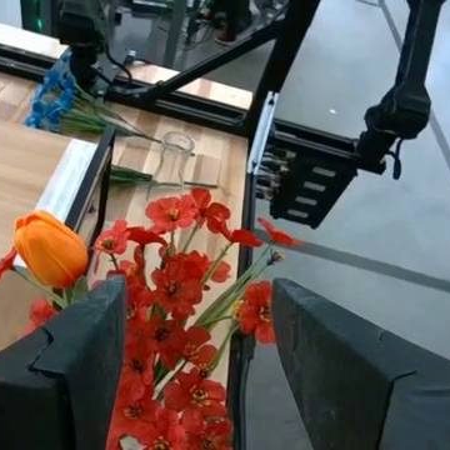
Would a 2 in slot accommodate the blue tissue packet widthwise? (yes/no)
This photo doesn't show any blue tissue packet.
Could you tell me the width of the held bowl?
I can't see the held bowl here.
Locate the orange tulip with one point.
(49, 248)
